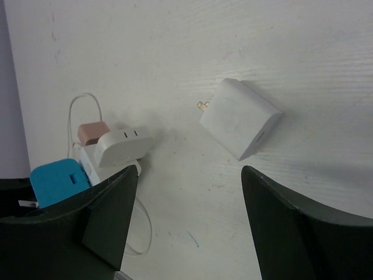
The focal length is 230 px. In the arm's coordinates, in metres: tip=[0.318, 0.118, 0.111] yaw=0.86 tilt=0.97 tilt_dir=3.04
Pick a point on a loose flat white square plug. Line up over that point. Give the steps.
Loose flat white square plug: at (239, 116)
Spot straight below the gripper: (240, 155)
Gap right in the image ≈ -0.001 m
Gap up in the image ≈ 0.033 m
Image right, in the arm's axes = (cos(yaw), sin(yaw)) = (cos(0.86), sin(0.86)) = (0.652, 0.758)
Image up, in the arm's axes = (-sin(yaw), cos(yaw)) = (-0.758, 0.652)
Move = gap right × image right + gap up × image up = -0.001 × (0.652, 0.758) + 0.033 × (-0.758, 0.652) = (-0.026, 0.021) m
Target = tip + move = (0.318, 0.118) + (-0.026, 0.021) = (0.292, 0.139) m
Length of the move = √((-0.026)² + 0.021²) = 0.033 m
Lined up before the move (within 0.02 m)? 0.033 ≥ 0.02, so no
